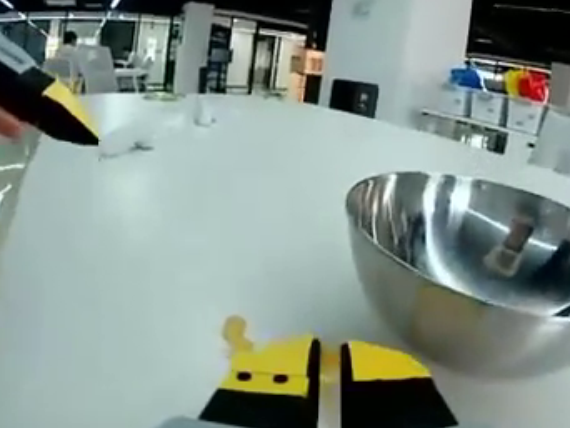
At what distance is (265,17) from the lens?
5242 millimetres

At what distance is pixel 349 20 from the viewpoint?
297.7 centimetres

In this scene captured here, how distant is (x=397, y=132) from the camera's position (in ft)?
3.647

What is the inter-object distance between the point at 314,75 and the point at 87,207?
3.733 meters

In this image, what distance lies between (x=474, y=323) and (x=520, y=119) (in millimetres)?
2430

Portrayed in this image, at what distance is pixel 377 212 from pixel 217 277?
0.433 feet

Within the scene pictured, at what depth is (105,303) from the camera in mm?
220

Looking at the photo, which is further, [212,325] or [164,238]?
[164,238]

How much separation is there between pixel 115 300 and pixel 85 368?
0.219 feet

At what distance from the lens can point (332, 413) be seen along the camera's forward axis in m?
0.162

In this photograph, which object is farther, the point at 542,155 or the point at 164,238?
the point at 542,155

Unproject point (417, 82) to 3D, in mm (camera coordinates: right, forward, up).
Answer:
(1134, 2722, 1127)

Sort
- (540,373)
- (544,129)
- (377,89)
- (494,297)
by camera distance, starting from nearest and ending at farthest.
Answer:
1. (540,373)
2. (494,297)
3. (544,129)
4. (377,89)

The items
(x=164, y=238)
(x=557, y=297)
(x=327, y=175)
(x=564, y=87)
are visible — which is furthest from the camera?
(x=564, y=87)

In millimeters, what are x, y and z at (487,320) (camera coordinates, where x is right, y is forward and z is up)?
(73, 111, -42)

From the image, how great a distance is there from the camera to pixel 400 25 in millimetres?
2529

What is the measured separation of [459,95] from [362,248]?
266.1cm

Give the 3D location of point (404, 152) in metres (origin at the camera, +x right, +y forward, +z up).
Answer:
(0.283, 0.794, 0.145)

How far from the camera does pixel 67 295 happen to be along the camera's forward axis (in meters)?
0.217

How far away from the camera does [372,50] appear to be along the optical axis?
2.819m

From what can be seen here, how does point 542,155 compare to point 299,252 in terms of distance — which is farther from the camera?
point 542,155

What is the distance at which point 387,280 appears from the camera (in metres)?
0.151

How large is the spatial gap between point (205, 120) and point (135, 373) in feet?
2.559
